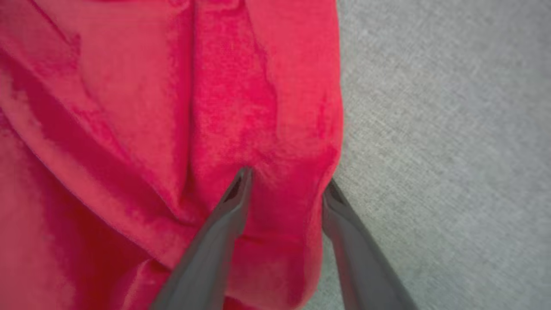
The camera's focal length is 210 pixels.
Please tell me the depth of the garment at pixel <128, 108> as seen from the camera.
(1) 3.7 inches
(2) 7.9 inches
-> 1
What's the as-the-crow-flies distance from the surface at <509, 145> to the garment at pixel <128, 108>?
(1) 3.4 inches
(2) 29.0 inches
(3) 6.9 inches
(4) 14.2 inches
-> 3
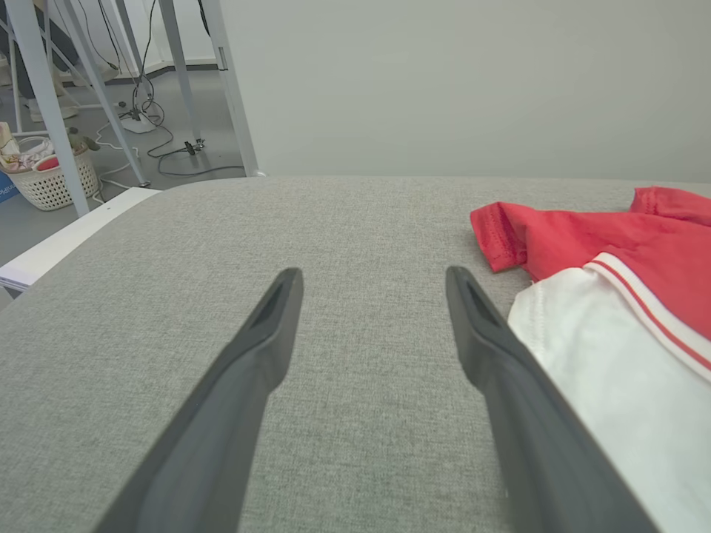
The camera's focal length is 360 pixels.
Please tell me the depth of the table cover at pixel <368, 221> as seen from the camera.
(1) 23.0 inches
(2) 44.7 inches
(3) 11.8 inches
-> 3
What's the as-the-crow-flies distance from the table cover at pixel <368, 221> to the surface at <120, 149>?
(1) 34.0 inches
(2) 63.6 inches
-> 2
